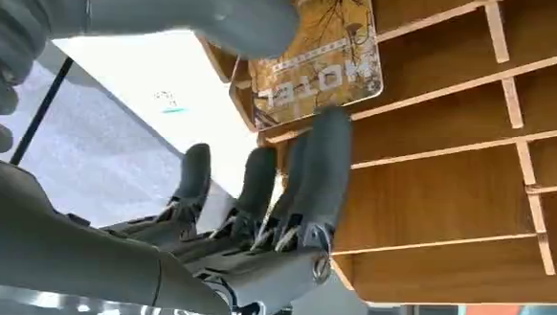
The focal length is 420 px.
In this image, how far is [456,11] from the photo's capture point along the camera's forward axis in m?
0.130

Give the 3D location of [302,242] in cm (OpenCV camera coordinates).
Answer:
(0.8, 2.7, 13.2)

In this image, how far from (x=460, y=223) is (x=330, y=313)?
0.952 m

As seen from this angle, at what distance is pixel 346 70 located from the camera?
0.481ft

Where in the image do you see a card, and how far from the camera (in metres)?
(319,53), 0.155 metres

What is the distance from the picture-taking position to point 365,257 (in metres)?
0.240

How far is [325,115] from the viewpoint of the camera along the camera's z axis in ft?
0.483

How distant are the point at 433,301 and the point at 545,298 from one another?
0.164 feet

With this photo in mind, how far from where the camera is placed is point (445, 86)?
0.145 metres

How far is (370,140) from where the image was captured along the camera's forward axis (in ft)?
0.599

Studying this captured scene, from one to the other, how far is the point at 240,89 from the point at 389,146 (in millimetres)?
68

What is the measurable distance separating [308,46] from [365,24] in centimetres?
2.3

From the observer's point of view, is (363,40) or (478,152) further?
(478,152)

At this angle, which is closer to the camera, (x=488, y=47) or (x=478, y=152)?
(x=488, y=47)

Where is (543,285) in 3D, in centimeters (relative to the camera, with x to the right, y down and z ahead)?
(12.1, 5.8, 18.1)

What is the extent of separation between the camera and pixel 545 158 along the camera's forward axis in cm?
15.9

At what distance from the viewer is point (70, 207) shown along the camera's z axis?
8.909 feet
